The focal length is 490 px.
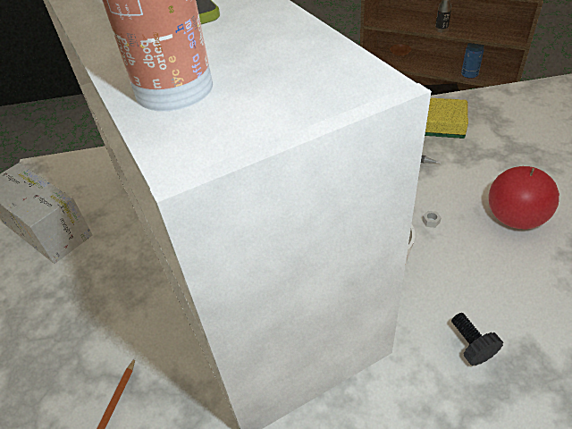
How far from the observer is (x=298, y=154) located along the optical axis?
10.53 inches

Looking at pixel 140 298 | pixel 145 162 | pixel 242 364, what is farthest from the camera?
pixel 140 298

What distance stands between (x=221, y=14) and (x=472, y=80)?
1899 mm

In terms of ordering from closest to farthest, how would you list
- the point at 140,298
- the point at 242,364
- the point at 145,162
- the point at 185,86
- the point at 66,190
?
the point at 145,162 < the point at 185,86 < the point at 242,364 < the point at 140,298 < the point at 66,190

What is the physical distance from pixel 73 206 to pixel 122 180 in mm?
114

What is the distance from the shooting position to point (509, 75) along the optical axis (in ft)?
6.752

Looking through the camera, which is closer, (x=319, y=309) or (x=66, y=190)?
(x=319, y=309)

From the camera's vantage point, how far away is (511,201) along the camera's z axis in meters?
0.571

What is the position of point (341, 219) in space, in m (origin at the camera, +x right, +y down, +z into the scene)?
(0.037, 0.003, 0.323)

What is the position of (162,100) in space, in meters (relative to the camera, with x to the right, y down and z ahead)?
(-0.073, -0.068, 0.292)

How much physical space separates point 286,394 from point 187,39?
1.034 feet

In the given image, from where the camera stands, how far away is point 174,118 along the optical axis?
0.957ft

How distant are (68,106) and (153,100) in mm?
2513

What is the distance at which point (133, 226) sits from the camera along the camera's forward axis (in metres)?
0.667

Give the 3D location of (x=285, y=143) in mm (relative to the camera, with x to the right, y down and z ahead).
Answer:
(0, -38, 265)

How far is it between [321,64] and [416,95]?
0.227 ft

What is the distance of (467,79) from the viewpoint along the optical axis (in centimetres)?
206.4

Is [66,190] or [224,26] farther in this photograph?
[66,190]

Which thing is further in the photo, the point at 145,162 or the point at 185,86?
the point at 185,86

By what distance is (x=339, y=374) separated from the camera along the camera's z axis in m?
0.475

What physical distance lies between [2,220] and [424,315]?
572mm

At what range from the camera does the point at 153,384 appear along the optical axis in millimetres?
504

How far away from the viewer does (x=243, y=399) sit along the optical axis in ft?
1.342
